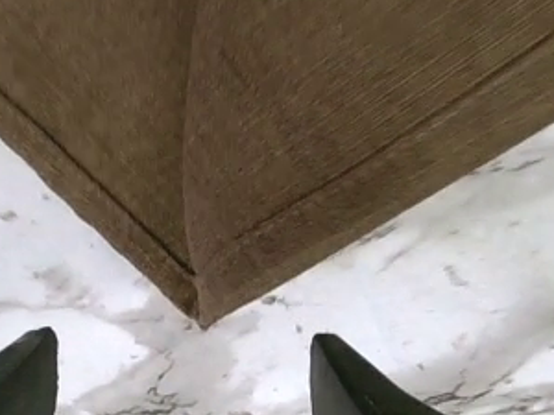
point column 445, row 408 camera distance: 9.6 in.
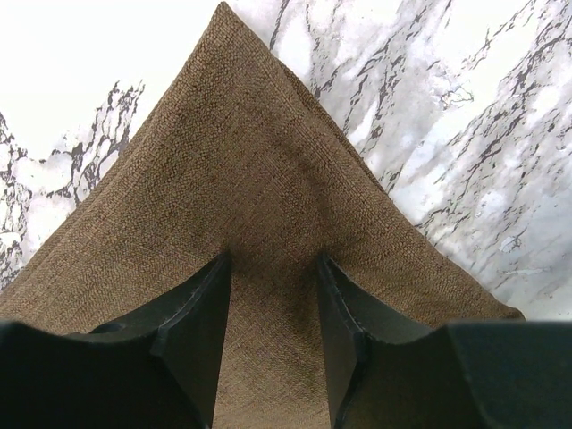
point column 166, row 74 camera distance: 5.0 in.
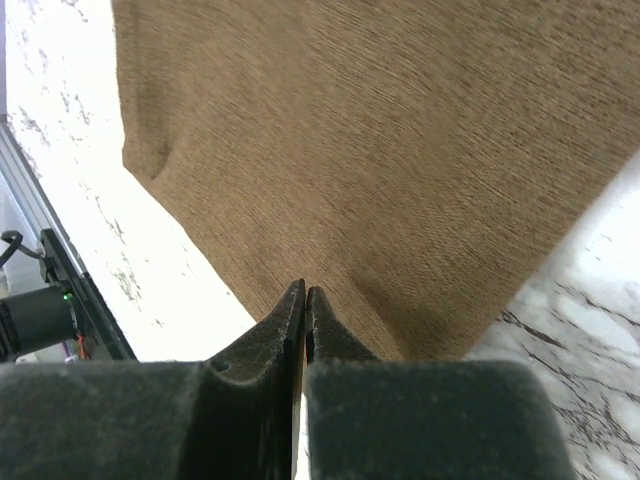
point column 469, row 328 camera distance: 5.5 in.
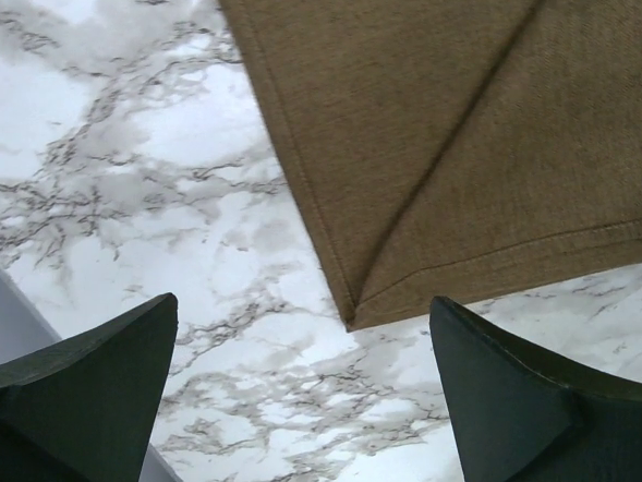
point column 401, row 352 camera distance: 11.7 in.
